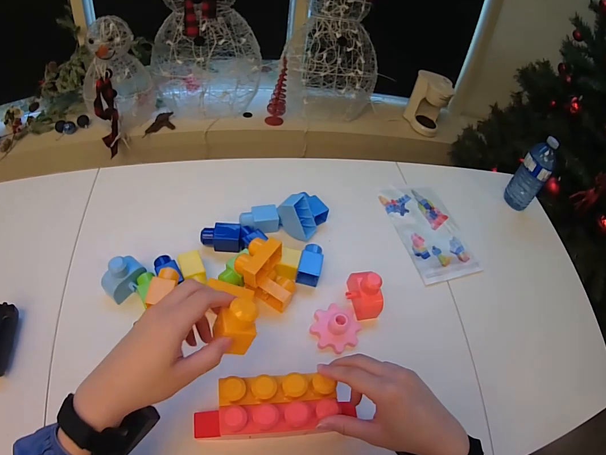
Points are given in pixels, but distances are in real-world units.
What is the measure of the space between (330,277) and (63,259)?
410 millimetres

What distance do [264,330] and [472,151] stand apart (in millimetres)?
1028

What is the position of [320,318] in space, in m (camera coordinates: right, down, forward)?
(0.024, 0.120, 0.455)

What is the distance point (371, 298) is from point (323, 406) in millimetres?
172

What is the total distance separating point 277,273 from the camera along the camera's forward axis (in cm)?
47.7

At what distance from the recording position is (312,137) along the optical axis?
1.369m

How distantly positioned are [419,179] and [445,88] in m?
0.939

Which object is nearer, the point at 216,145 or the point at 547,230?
the point at 547,230

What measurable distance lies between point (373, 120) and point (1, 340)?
144.5 cm

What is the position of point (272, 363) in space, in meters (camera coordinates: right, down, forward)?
(-0.036, 0.171, 0.420)

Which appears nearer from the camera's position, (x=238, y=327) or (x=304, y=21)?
(x=238, y=327)

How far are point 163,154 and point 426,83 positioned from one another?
1.108 metres

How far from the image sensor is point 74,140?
1133 millimetres

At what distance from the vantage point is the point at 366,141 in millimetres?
1422

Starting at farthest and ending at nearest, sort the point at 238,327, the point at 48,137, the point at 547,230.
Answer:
1. the point at 48,137
2. the point at 547,230
3. the point at 238,327

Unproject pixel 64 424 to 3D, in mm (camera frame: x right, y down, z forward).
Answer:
(-192, 159, 203)

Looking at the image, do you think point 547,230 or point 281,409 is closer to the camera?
point 281,409

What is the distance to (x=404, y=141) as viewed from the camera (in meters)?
1.420

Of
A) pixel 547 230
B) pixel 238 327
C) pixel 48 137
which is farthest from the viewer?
pixel 48 137

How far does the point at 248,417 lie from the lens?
30.3 centimetres

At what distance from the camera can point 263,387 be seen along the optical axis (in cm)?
32.7

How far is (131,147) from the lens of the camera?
1.207 meters

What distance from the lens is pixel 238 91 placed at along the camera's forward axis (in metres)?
1.258
